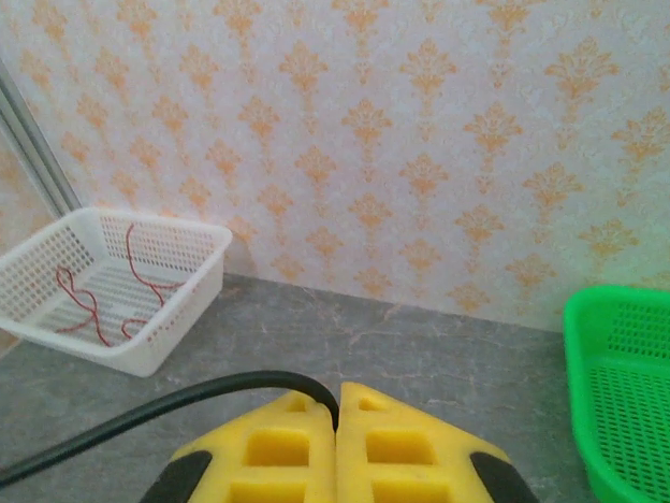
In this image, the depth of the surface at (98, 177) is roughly 28.2 inches.
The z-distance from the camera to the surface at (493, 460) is 2.4 inches.
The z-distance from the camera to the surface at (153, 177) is 26.4 inches.
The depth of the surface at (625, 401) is 18.9 inches.
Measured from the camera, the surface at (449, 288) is 23.6 inches away.
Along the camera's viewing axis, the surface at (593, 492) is 16.4 inches out.
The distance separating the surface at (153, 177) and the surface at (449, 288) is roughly 19.3 inches.
